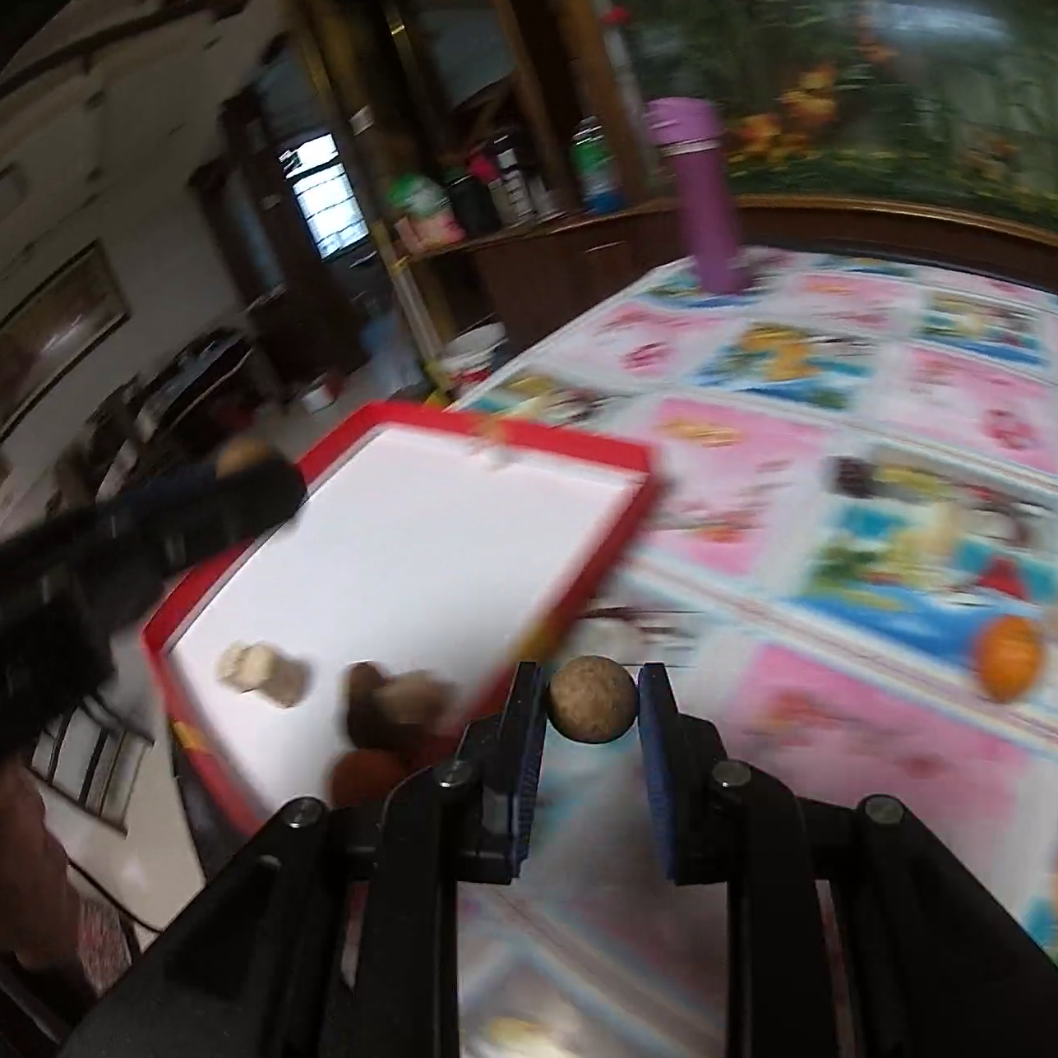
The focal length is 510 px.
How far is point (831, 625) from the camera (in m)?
0.187
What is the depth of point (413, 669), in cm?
21.7
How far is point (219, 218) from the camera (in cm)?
287.0
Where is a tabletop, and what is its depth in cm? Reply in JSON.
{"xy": [885, 450], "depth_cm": 24.7}
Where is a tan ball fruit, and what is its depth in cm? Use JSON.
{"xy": [591, 699], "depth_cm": 11.0}
